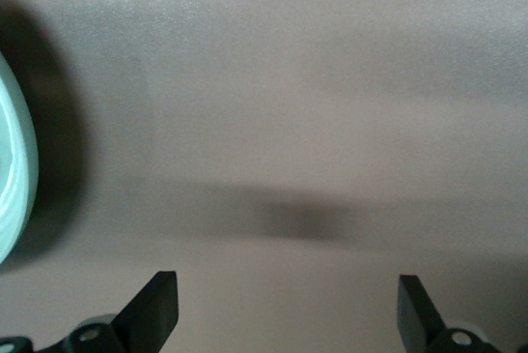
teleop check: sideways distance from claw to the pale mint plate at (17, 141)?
Left by 5 in
